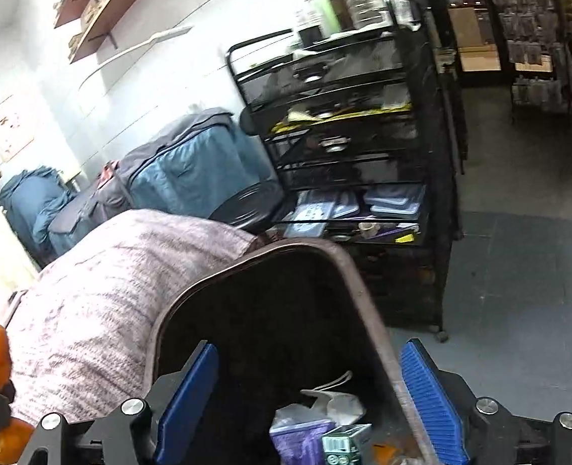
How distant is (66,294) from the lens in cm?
32.5

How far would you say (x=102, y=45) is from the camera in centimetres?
135.6

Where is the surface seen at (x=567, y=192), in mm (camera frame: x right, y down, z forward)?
(1330, -245, 1016)

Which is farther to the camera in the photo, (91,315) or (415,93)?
(415,93)

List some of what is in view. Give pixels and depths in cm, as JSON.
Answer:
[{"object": "dark oval plastic bin", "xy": [169, 334], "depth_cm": 28.8}]

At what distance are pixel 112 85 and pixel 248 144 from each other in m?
1.141

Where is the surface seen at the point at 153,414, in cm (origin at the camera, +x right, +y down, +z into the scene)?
(-3.8, 4.9, 7.0)

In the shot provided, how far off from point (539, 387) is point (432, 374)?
825mm

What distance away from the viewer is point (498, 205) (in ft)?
3.763

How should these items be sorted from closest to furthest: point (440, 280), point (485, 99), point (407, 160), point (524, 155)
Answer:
point (407, 160)
point (440, 280)
point (524, 155)
point (485, 99)

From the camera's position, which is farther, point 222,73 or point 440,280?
point 222,73

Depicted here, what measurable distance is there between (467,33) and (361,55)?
11.453ft

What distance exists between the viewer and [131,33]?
1213mm

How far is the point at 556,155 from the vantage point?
4.158 feet

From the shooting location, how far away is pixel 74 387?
0.640ft

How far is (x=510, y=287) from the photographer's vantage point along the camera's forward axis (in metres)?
0.807

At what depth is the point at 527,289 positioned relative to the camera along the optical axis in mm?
769

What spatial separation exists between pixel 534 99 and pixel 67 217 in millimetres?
3427
